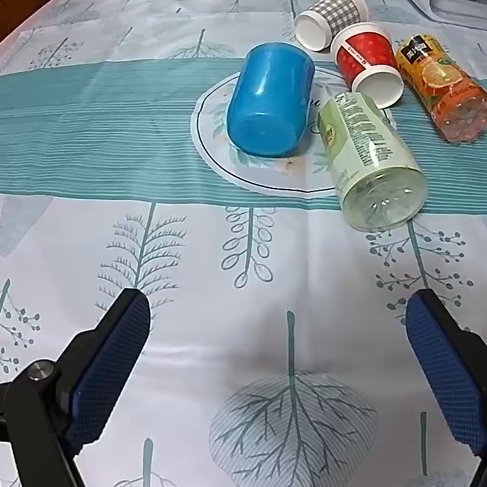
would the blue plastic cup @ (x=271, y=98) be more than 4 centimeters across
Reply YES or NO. YES
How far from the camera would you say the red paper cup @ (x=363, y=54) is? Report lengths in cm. 35.4 centimeters
